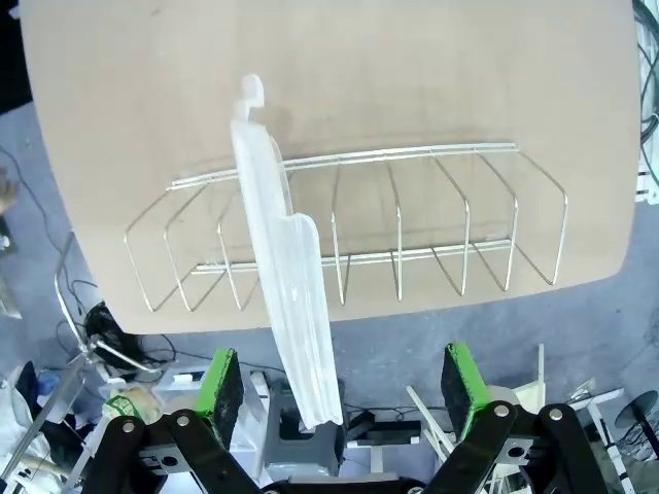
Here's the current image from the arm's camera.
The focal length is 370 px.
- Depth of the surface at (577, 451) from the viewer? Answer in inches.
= 3
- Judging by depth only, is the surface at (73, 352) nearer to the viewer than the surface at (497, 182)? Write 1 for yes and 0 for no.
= 0
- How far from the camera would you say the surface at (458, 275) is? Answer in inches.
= 13
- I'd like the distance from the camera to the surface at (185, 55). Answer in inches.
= 10
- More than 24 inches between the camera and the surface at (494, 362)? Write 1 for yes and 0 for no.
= 1
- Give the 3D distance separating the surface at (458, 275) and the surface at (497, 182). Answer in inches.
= 4
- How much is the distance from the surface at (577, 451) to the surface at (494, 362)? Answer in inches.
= 64
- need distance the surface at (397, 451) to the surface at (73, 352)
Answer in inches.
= 75
